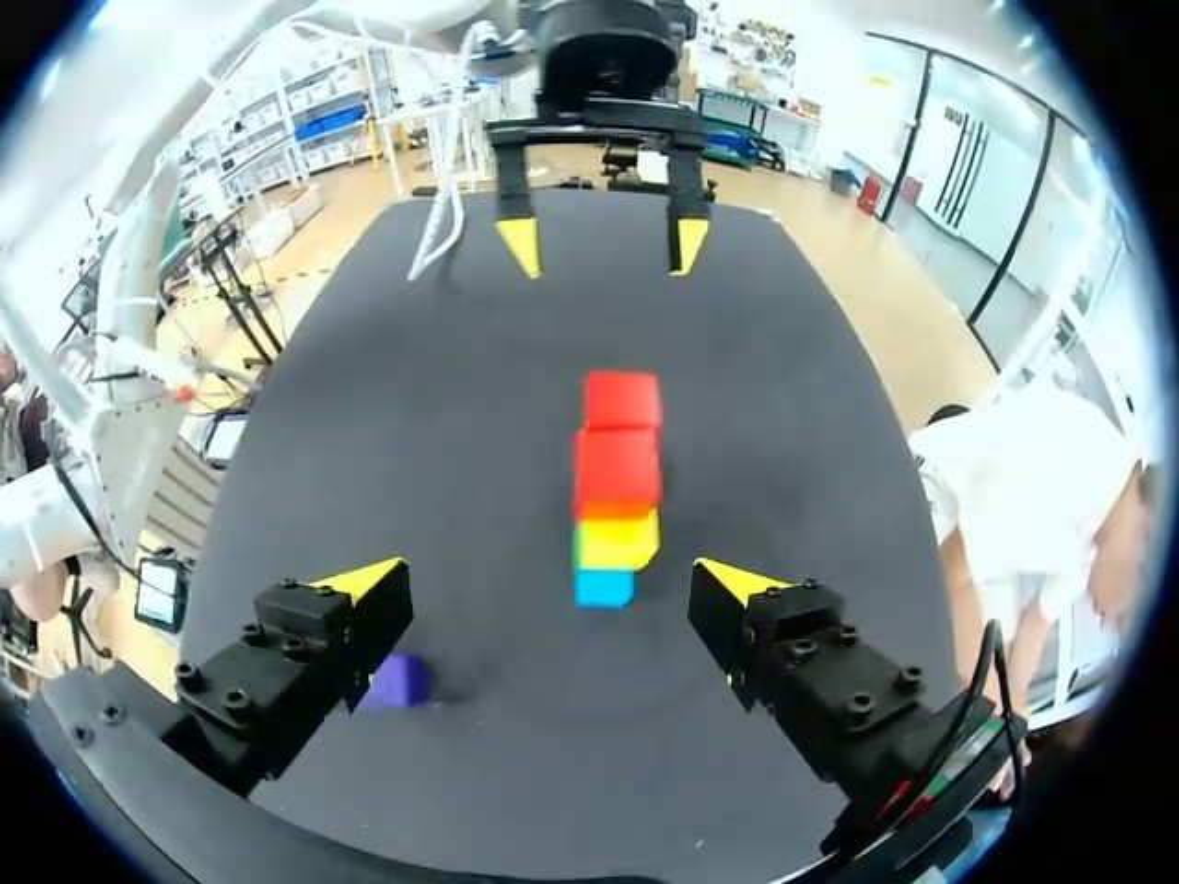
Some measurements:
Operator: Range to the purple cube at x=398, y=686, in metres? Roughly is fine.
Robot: Roughly 0.16 metres from the viewpoint.
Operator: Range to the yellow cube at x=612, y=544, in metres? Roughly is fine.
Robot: Roughly 0.16 metres from the viewpoint.
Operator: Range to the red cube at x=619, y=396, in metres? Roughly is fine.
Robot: Roughly 0.16 metres from the viewpoint.
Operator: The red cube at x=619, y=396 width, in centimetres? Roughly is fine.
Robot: Around 3 centimetres across.
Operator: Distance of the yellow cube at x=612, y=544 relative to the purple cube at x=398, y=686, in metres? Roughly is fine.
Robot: Close to 0.14 metres.
